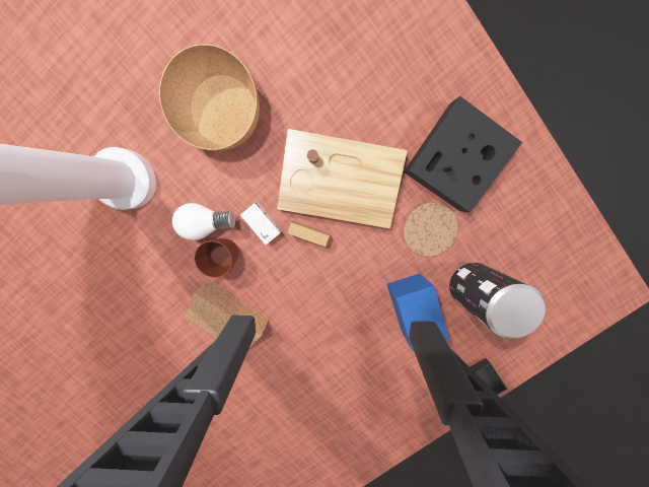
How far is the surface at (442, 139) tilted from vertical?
90 deg

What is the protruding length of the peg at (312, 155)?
2.9 cm

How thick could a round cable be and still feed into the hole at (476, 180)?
1.3 cm

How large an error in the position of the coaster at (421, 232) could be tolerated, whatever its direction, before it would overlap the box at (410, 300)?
3.0 cm

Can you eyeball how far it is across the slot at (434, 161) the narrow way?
1.0 cm

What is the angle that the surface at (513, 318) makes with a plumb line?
90 deg

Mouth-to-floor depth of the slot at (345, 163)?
0.4 cm

